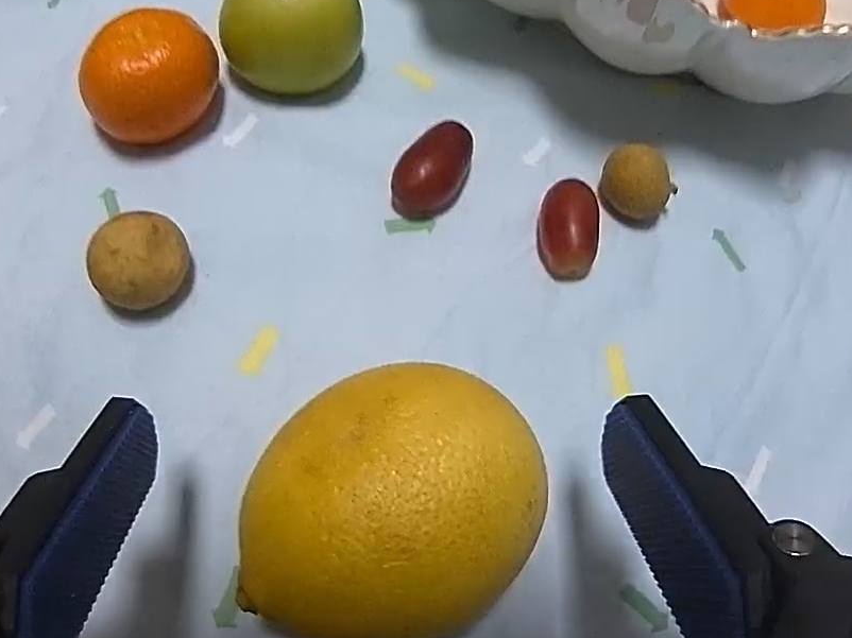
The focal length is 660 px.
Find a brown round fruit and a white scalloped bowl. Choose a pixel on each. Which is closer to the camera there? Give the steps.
Brown round fruit: at (138, 260), depth ~ 15.5 cm
White scalloped bowl: at (582, 3), depth ~ 17.6 cm
Depths: 15.5 < 17.6
Answer: brown round fruit
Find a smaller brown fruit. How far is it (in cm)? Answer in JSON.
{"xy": [635, 180], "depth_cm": 18.3}
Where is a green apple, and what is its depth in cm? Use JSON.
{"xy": [292, 21], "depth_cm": 19.1}
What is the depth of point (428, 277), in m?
0.179
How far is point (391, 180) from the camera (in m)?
0.197
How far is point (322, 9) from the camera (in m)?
0.192
